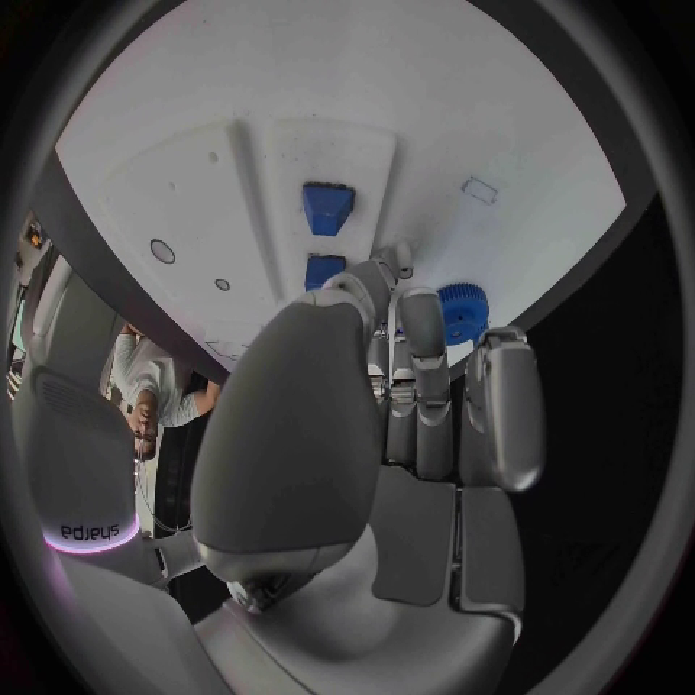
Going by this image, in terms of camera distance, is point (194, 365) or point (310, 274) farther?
point (194, 365)

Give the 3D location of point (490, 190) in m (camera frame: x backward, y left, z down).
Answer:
(-0.070, -0.070, -0.064)

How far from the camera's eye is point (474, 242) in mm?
97

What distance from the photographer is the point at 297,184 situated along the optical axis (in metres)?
0.07

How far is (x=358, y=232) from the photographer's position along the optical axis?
0.09 meters

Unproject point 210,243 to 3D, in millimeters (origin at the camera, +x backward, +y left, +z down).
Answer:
(-96, 86, -52)

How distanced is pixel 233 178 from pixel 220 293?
3.55 inches

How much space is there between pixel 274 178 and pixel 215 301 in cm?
11.7

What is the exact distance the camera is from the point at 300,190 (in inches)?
2.95

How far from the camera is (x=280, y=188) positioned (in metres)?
0.07

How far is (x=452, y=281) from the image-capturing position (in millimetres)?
127

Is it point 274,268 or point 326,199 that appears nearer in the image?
point 326,199

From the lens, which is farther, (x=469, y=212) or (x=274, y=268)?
(x=274, y=268)

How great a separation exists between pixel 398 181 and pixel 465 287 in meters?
0.08

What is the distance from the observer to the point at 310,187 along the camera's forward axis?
7.2 centimetres

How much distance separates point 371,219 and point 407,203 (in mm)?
20

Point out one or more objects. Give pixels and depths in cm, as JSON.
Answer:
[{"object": "blue gear", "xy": [464, 312], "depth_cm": 13.2}]

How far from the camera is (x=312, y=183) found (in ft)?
0.24
